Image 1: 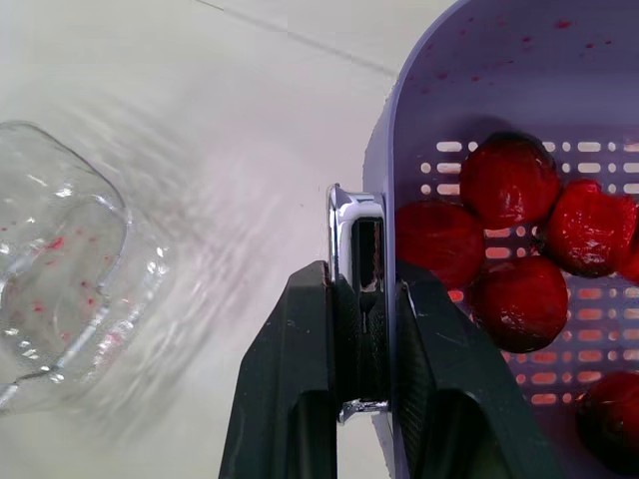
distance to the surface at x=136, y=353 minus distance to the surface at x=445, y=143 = 12.6 centimeters.
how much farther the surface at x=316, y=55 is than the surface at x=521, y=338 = 19.5 centimeters.
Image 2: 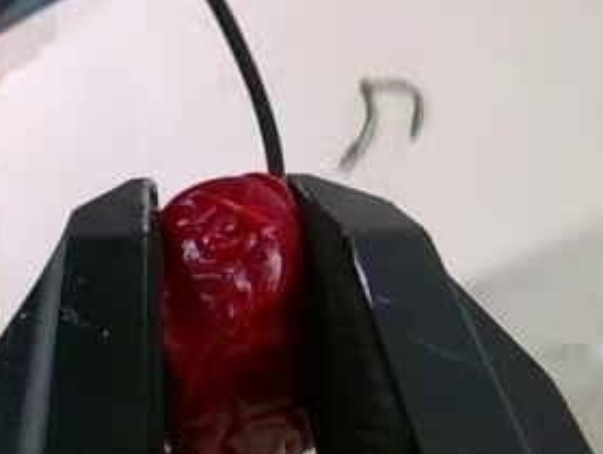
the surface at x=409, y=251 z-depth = 7.8 centimeters.
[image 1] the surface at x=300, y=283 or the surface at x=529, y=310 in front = The surface at x=300, y=283.
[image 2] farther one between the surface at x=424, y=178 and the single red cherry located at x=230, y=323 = The surface at x=424, y=178.
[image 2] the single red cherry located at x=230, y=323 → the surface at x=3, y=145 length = 42.7 centimeters.
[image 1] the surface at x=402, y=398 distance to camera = 6.9 centimeters.
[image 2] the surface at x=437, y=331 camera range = 7.0 centimeters.
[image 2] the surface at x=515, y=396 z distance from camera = 6.8 centimeters.
